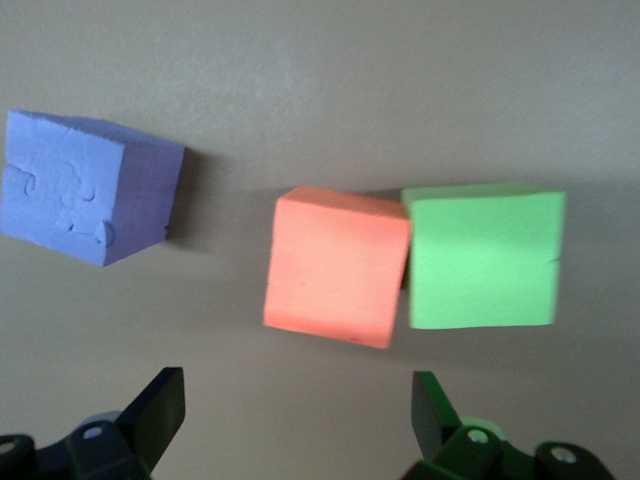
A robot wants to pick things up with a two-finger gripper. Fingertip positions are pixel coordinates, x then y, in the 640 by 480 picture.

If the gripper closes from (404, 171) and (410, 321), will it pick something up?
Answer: Yes

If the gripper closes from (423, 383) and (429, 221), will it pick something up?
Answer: No

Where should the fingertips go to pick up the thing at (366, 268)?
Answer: [[398, 168], [399, 340]]

